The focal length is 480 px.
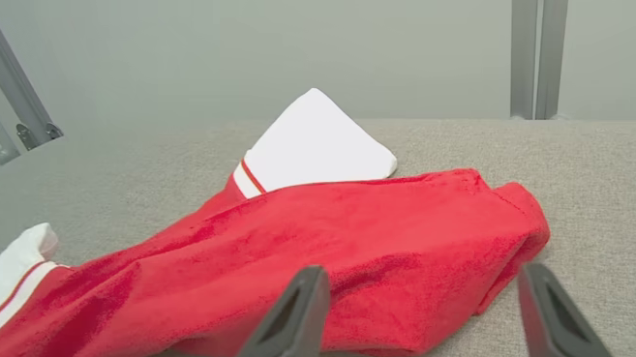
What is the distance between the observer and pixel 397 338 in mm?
217

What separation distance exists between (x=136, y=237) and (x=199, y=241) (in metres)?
0.12

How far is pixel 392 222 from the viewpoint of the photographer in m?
0.28

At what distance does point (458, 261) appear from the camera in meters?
0.23

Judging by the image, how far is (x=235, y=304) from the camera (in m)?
0.25

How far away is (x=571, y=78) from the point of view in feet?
2.28

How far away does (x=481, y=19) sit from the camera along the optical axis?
2.304 feet

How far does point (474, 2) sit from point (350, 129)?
0.42 meters

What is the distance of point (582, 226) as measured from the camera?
0.937ft

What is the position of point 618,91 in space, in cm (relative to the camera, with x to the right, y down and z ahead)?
(45.1, -13.6, 67.4)

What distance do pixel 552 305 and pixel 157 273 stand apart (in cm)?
23.0

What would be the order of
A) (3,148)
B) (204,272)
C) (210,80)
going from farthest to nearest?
(3,148) > (210,80) > (204,272)

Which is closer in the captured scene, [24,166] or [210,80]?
[24,166]

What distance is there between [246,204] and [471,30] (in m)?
0.54

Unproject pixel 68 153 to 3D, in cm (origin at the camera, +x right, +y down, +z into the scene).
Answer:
(-27.8, -2.6, 59.7)

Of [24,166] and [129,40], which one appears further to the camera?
[129,40]

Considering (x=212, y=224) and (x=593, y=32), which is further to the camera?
(x=593, y=32)

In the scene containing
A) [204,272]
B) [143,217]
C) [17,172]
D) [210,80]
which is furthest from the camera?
[210,80]

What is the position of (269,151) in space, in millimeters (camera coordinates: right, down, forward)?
(-35, -19, 379)

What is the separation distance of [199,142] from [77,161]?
136 mm

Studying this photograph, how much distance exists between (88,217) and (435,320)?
330mm

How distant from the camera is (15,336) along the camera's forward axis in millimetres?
277

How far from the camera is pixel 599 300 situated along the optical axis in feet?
0.77
